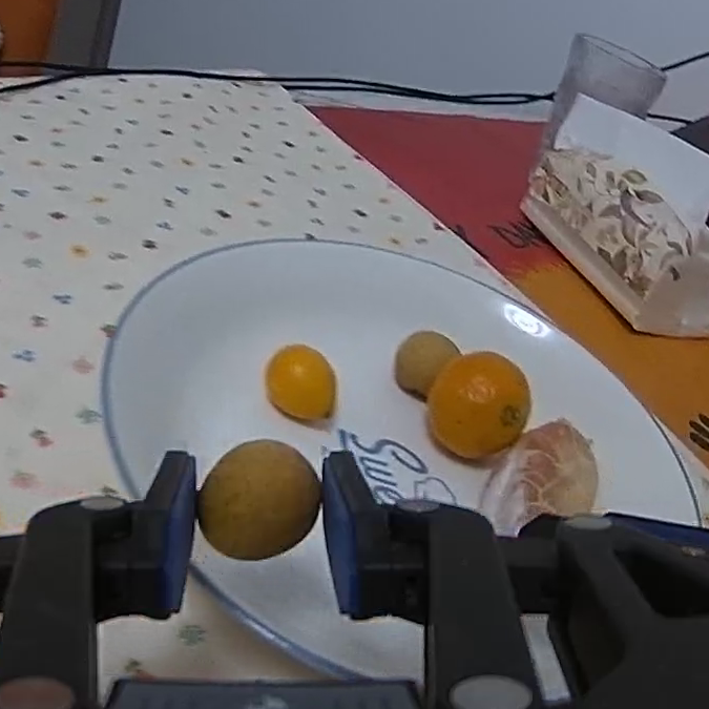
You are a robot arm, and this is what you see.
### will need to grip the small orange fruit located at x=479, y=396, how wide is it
roughly 3.8cm

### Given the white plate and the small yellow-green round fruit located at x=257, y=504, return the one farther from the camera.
the white plate

